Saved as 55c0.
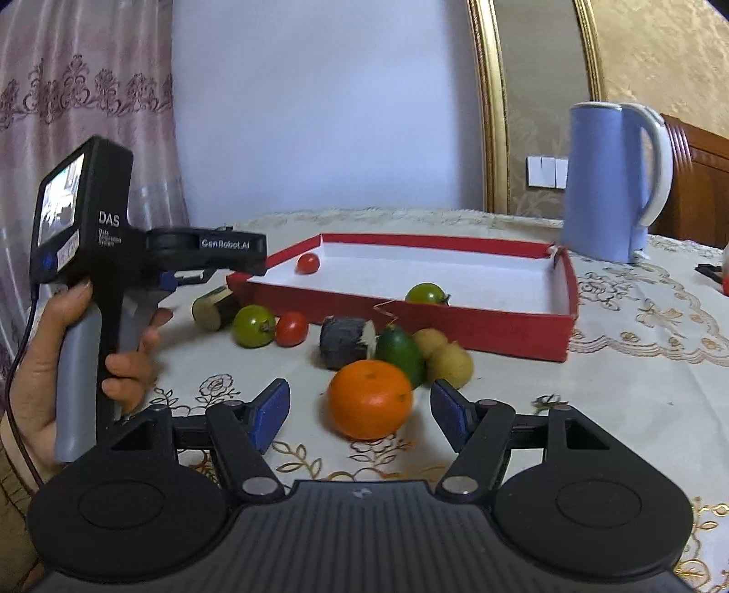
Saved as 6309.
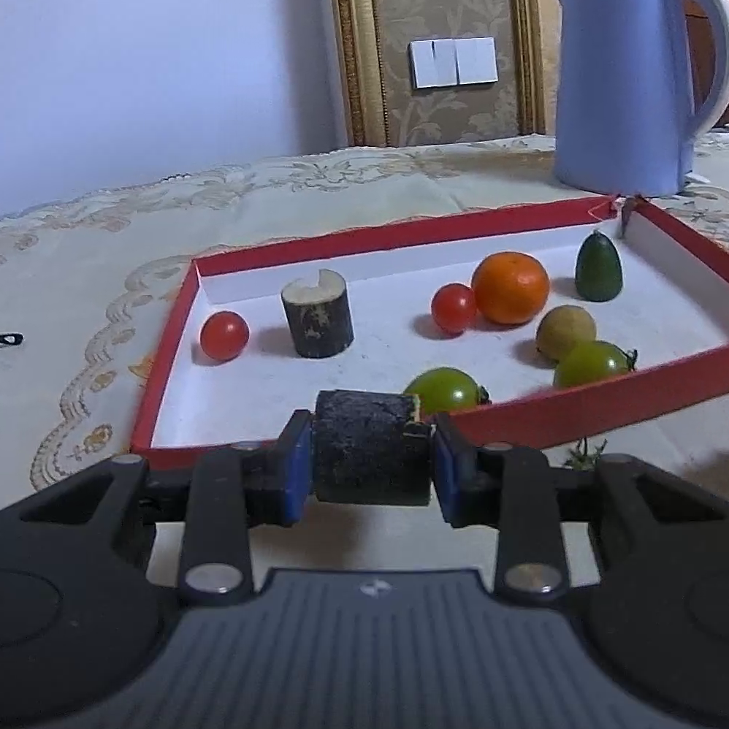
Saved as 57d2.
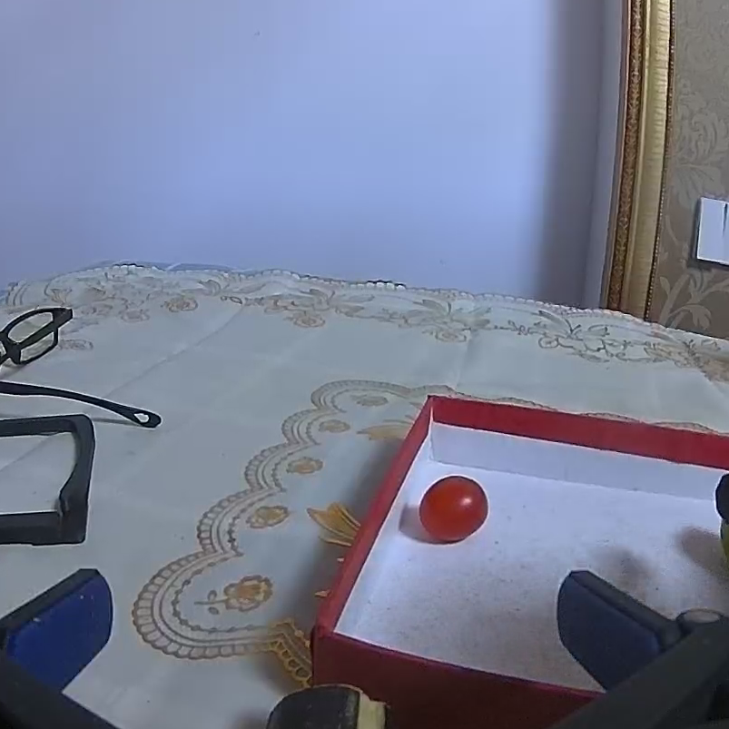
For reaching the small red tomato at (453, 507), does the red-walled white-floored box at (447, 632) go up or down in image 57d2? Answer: Up
